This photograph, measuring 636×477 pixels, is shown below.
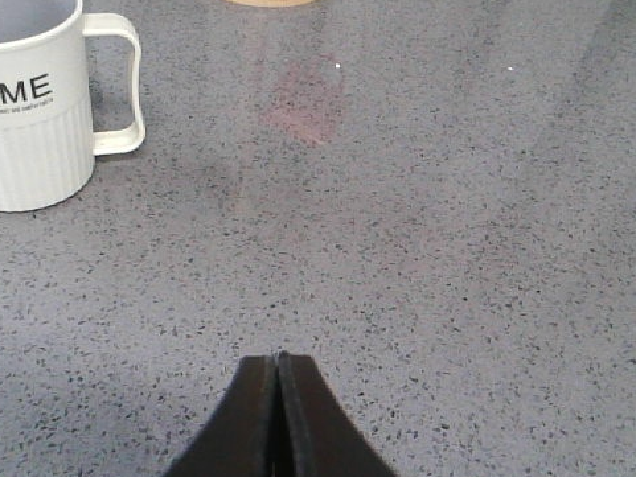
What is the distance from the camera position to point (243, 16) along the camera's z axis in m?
0.52

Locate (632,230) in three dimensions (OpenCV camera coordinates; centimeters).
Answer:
(18.2, -0.4, 39.4)

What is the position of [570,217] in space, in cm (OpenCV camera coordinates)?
(14.7, -1.2, 39.4)

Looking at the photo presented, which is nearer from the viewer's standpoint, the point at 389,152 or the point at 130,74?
the point at 130,74

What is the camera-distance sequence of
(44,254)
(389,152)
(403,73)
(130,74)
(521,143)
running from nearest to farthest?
(44,254)
(130,74)
(389,152)
(521,143)
(403,73)

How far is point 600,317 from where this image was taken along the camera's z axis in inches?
13.37

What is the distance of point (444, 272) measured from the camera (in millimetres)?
346

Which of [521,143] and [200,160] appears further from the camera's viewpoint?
[521,143]

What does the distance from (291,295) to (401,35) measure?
0.29 metres

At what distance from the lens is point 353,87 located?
0.46m

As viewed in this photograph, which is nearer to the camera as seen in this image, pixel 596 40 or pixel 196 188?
pixel 196 188

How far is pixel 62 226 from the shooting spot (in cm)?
32.9

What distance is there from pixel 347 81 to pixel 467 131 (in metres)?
0.09

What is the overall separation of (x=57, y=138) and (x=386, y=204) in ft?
0.60

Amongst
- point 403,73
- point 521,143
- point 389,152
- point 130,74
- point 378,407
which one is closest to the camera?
point 378,407

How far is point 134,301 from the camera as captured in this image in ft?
0.99

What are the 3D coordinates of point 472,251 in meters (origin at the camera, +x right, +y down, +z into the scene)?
(0.084, 0.007, 0.361)

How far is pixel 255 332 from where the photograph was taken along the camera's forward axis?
0.983 feet

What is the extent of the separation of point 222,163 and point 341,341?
14.1cm

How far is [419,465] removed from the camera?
0.27 metres

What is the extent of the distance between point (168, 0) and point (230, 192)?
236mm

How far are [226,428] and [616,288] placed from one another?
320 mm

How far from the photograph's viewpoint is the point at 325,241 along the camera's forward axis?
1.148 ft
